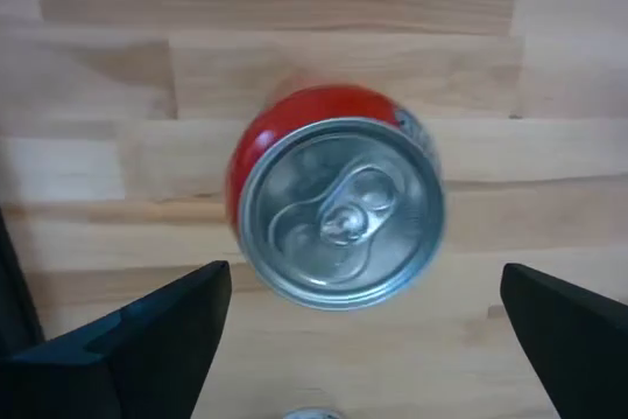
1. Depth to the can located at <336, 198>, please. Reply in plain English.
Depth: 10 cm.
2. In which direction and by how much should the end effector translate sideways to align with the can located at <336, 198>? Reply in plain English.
1 cm left to line up with the can located at <336, 198>.
